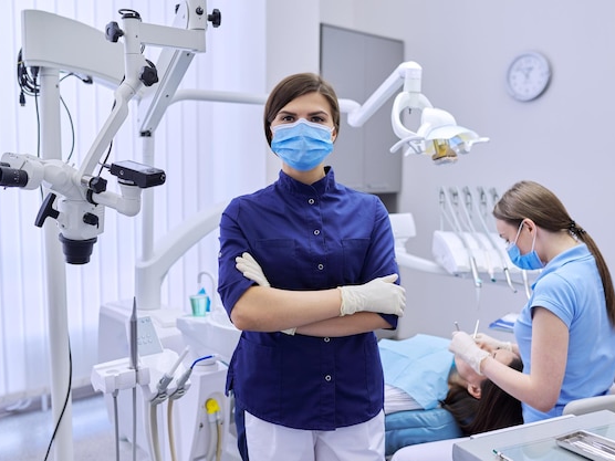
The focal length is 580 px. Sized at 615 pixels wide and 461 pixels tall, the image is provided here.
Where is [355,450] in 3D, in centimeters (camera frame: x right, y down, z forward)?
(10, 47, 124)

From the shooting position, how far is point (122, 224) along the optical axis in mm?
2878

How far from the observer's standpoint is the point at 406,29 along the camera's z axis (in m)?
3.81

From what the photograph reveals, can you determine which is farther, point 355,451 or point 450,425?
point 450,425

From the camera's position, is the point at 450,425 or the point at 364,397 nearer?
the point at 364,397

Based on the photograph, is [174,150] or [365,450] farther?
[174,150]

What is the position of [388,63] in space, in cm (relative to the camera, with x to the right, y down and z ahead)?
(52, -108, 372)

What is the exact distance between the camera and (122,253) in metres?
2.90

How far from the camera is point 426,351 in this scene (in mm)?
2096

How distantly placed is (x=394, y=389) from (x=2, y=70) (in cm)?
211

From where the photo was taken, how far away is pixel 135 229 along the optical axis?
2907 mm

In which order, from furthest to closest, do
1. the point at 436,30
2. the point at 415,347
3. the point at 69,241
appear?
the point at 436,30 > the point at 415,347 > the point at 69,241

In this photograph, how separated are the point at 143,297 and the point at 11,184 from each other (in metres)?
1.09

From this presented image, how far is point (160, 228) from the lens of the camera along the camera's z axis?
9.96 ft

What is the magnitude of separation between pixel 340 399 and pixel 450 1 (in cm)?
302

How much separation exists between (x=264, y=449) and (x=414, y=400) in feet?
2.54

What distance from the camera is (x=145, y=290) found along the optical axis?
206 centimetres

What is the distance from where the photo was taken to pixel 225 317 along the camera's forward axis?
182cm

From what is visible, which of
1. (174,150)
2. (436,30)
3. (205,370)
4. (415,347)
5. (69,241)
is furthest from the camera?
(436,30)

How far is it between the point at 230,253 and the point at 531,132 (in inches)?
97.5

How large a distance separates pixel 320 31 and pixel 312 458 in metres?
2.65

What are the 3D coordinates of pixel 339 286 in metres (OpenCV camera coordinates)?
(0.07, 0.12, 1.25)

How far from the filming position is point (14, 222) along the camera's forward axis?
2.60 meters
